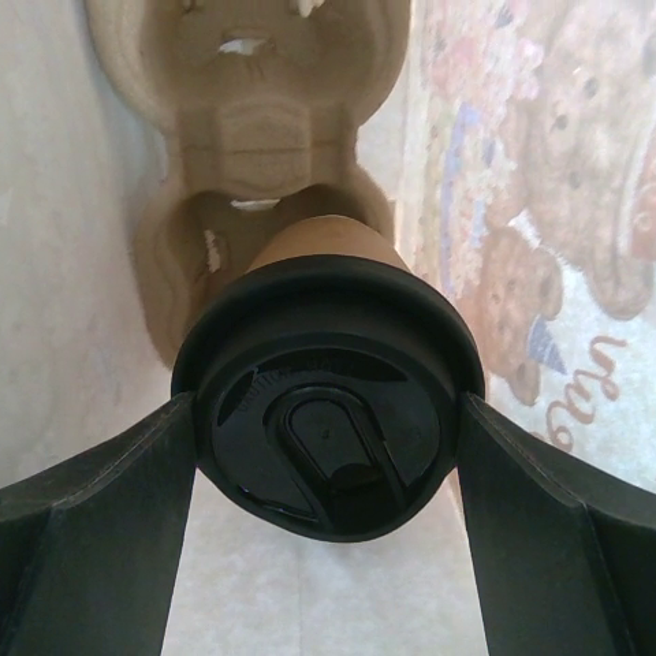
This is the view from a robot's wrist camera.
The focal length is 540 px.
* **gripper opening for the black lid:** 7.5cm
* **measured depth of the black lid:** 13.1cm
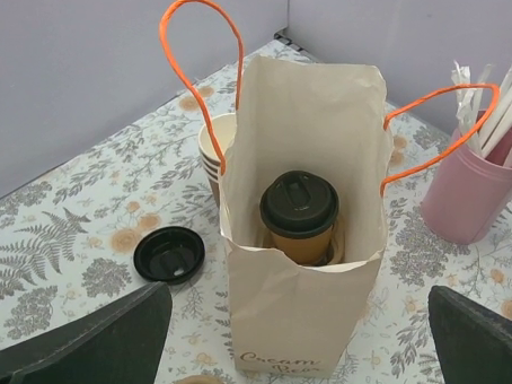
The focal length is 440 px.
* **measured depth of the black lid @ (300,206):** 48.3cm
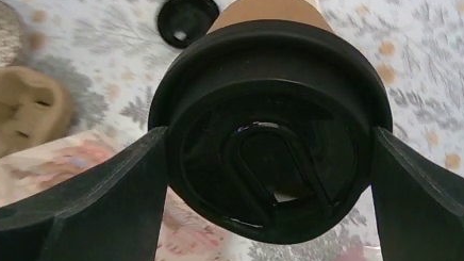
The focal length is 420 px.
* **measured depth of the black lid @ (268,105):** 13.3cm
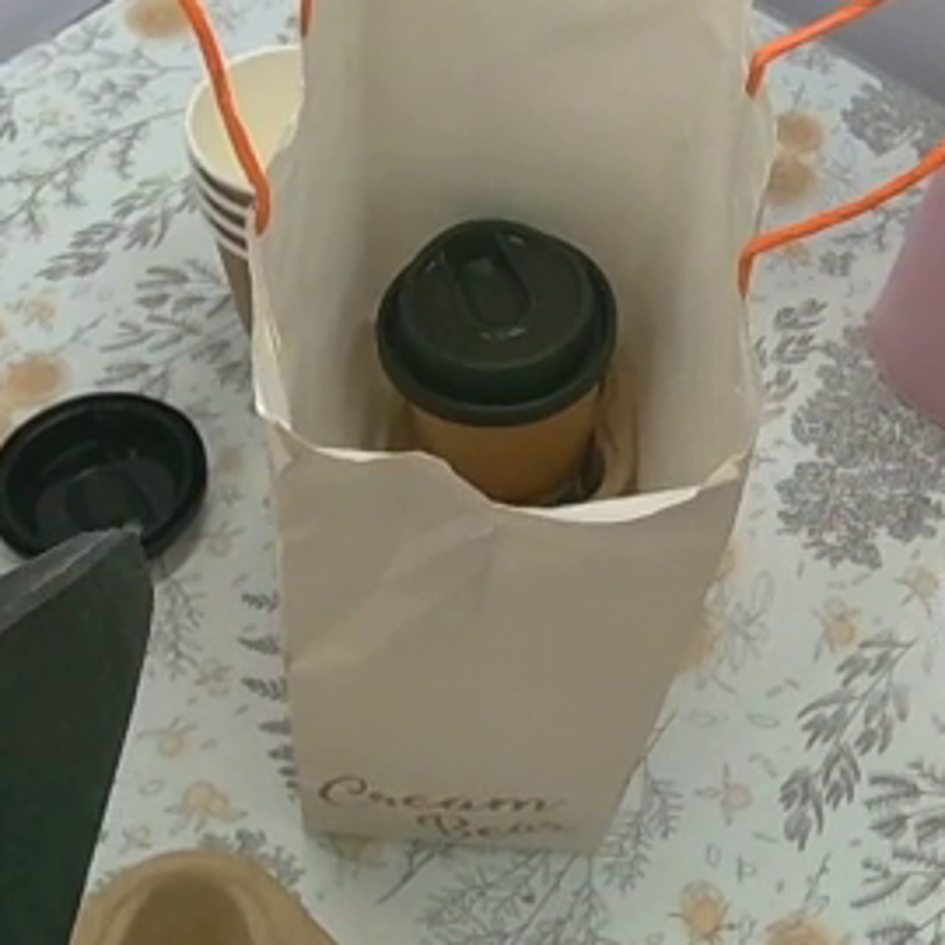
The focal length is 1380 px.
* **measured depth of the black lid @ (495,330):** 48.8cm
